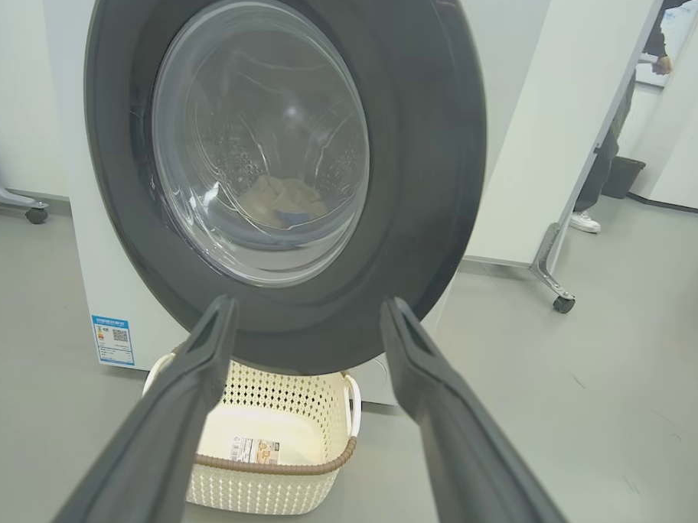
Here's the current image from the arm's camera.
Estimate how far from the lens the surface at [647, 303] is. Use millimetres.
1380 millimetres.
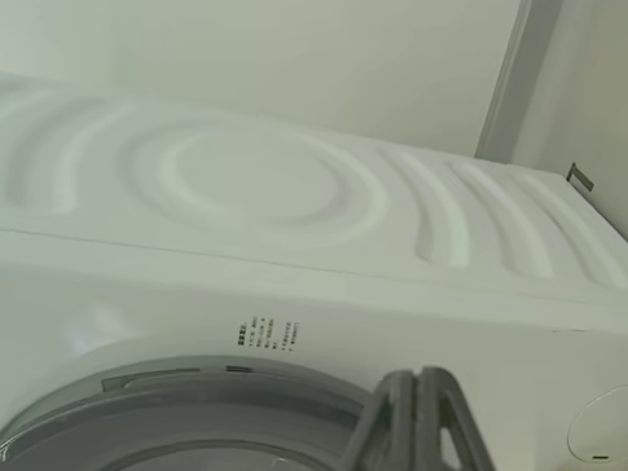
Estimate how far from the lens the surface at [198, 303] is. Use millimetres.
485 millimetres.
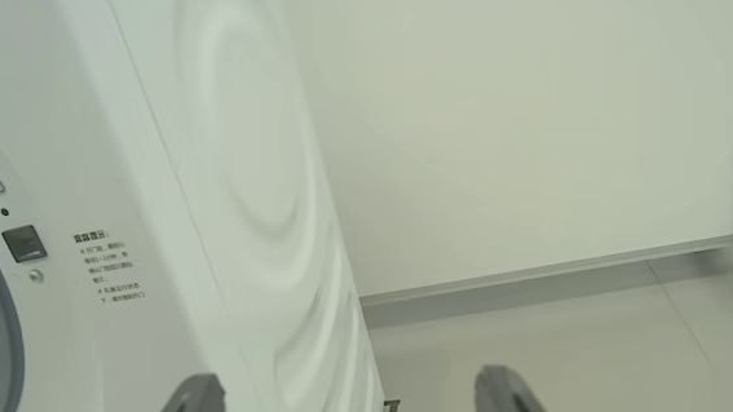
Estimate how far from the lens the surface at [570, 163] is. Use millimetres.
964 millimetres.
